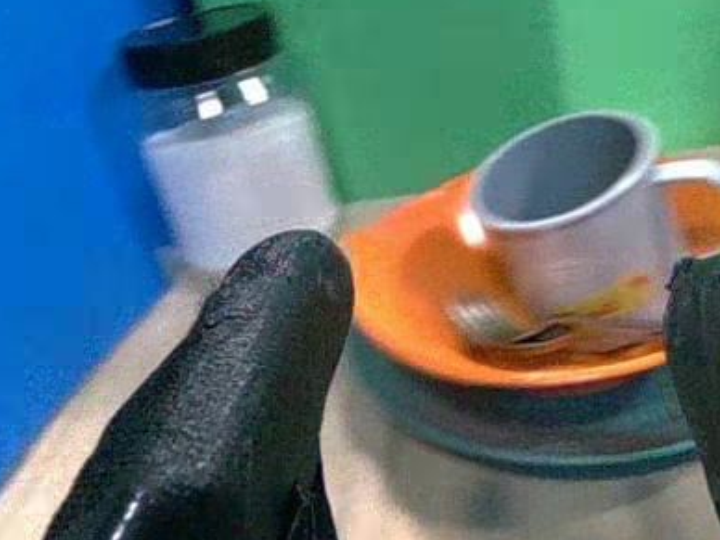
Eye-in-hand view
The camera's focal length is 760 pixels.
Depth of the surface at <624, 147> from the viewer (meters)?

Approx. 0.312m.

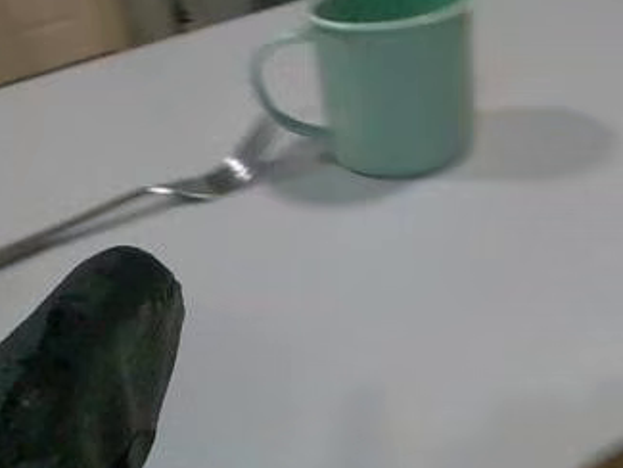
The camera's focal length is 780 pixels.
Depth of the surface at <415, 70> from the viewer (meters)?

Approx. 0.360m.

